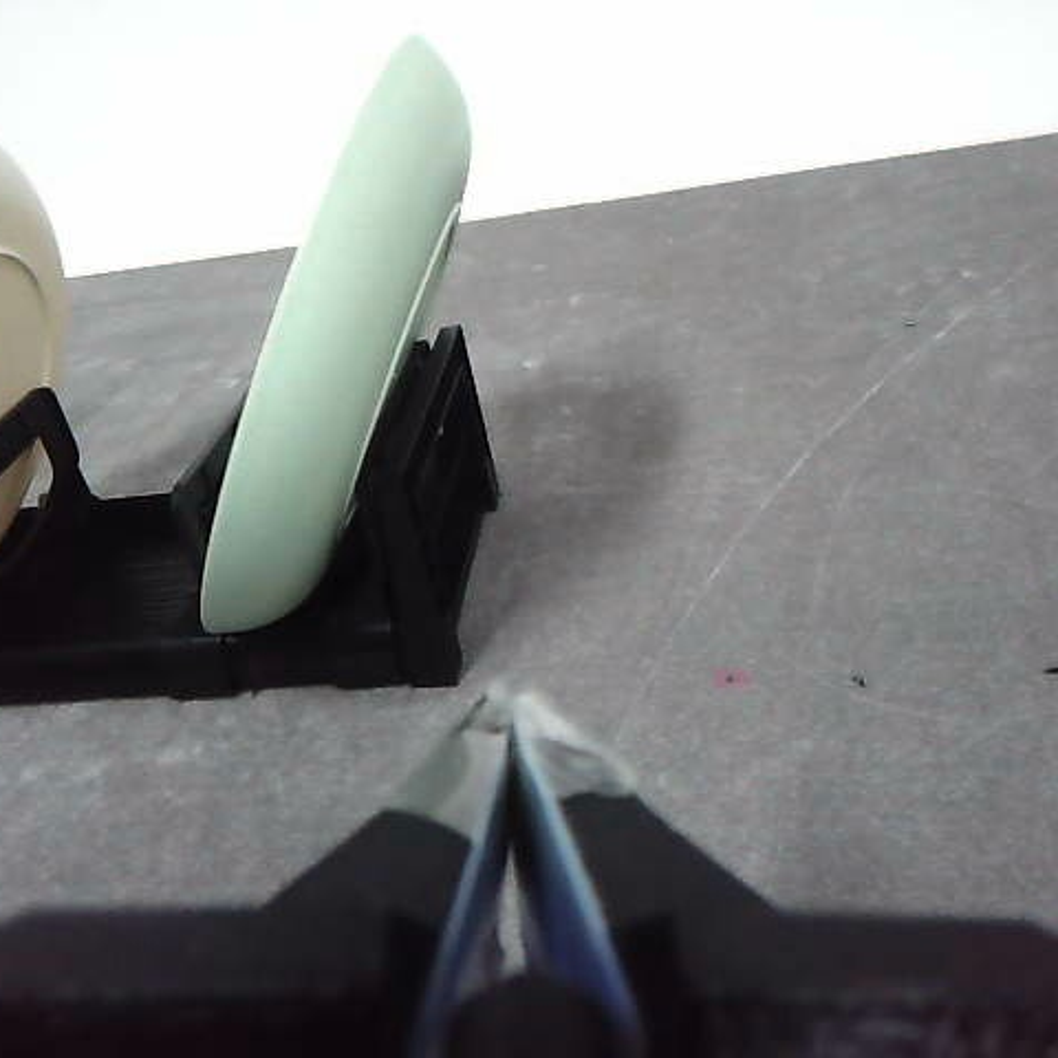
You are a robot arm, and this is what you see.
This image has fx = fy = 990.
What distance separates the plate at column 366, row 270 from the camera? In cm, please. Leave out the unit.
24.4
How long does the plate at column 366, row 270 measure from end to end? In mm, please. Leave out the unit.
173
